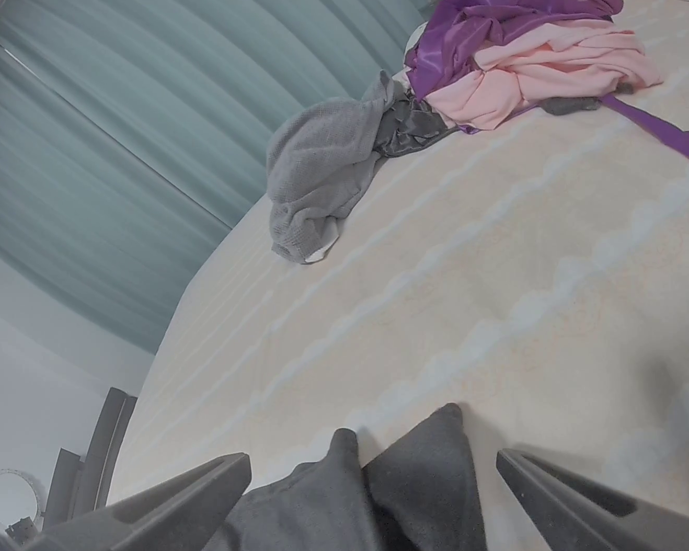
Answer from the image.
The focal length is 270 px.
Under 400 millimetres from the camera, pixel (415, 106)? yes
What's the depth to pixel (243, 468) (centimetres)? 7.6 centimetres
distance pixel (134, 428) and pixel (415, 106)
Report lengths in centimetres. 106.7 centimetres
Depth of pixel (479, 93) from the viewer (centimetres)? 22.7 centimetres
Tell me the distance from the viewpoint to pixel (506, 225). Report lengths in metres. 0.151 metres
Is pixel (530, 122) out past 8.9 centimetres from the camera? yes
